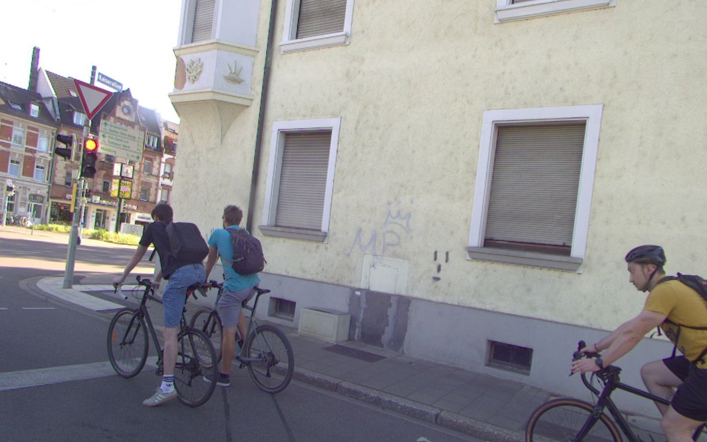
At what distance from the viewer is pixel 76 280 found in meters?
11.5

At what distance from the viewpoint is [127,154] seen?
1103 centimetres

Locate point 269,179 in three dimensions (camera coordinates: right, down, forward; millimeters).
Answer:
(-1568, -746, 8983)

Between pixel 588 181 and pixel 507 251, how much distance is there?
131cm

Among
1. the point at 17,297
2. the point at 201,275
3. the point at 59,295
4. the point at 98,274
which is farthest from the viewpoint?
the point at 98,274

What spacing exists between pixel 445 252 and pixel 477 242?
503mm

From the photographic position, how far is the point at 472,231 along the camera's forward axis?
6.85 meters

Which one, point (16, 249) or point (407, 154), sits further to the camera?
point (16, 249)

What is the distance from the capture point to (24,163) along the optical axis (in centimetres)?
5285

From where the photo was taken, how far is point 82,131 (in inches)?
2265

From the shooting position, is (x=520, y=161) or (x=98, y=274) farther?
(x=98, y=274)

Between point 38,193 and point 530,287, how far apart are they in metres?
60.9

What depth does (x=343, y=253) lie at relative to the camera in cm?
795

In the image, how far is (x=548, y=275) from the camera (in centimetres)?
624

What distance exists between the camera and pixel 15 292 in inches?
360

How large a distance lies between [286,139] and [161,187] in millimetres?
63833

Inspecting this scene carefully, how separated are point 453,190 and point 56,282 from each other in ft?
30.8

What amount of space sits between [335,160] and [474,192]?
8.23ft

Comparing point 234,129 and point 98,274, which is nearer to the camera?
point 234,129

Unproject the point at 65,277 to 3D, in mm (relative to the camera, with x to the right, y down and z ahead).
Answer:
(-7259, 1371, 11931)

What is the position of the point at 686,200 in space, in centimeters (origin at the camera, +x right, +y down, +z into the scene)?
(390, -22, 558)

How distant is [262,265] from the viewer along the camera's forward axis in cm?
499

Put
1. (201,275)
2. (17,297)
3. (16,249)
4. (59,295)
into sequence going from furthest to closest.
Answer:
1. (16,249)
2. (59,295)
3. (17,297)
4. (201,275)
